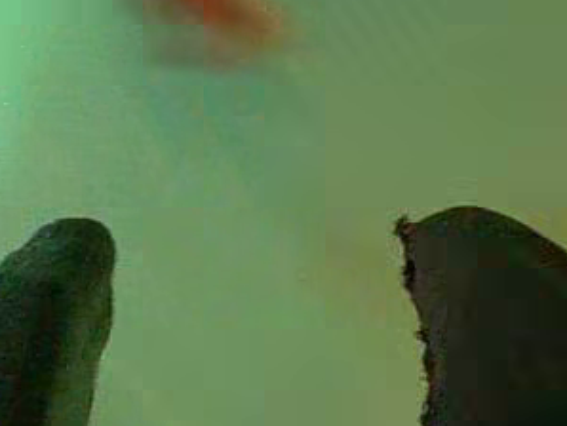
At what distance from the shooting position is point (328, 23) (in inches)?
4.94

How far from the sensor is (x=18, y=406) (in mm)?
64

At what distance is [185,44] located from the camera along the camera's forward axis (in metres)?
0.14

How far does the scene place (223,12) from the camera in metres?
0.13

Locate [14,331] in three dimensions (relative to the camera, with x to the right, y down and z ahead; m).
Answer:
(-0.025, 0.011, 0.070)

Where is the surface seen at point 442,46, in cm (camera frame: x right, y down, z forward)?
(2.4, -2.6, 12.0)

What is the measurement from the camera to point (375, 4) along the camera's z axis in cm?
12.0

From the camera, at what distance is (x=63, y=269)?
82mm

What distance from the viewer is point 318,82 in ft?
0.44

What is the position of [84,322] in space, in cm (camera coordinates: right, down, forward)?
(-2.1, 1.1, 8.0)

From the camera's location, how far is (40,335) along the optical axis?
71 mm

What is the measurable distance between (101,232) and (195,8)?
2.01 inches

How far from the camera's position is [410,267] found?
0.10 m
